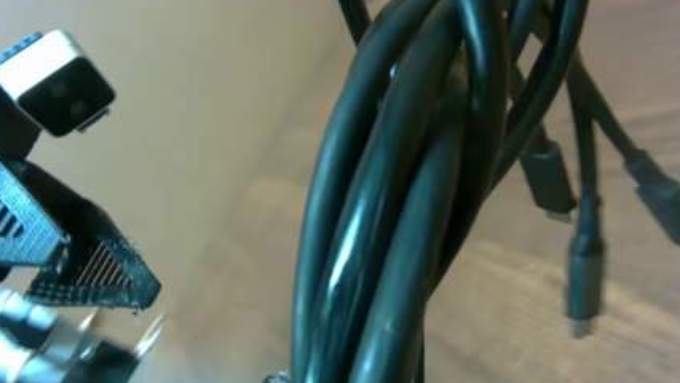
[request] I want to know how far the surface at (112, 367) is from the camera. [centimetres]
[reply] 359.0 centimetres
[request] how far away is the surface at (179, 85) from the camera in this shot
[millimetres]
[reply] 881 millimetres
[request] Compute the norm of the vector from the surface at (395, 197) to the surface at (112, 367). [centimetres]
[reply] 407.6 centimetres
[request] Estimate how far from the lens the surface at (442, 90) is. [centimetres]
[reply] 7.6 centimetres
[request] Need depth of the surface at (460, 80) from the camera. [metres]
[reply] 0.079 metres
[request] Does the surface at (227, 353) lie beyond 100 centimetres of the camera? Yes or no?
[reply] No
